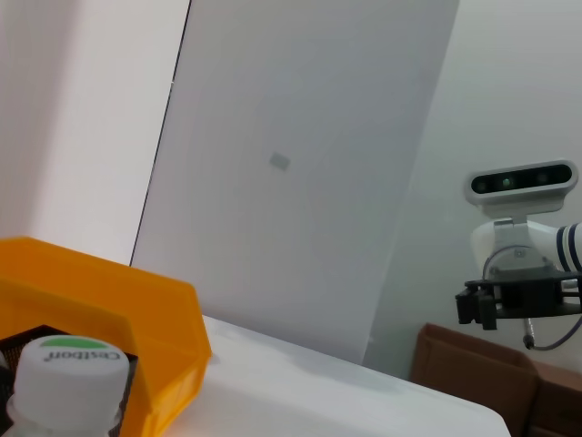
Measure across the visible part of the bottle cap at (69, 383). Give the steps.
True span: about 3.2 cm
Opposite edges: (17, 374), (123, 393)
Apparent span = sqrt((123 - 17)^2 + (393 - 374)^2) = 108 px
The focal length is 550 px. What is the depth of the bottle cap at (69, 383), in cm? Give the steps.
Depth = focal length * true span / apparent span = 550 * 3.2 / 108 = 16.3 cm
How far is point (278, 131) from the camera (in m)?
0.859
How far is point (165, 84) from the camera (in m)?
0.850
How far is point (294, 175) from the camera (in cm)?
86.2
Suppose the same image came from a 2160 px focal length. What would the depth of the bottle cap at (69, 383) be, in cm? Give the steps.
Depth = focal length * true span / apparent span = 2160 * 3.2 / 108 = 64.0 cm
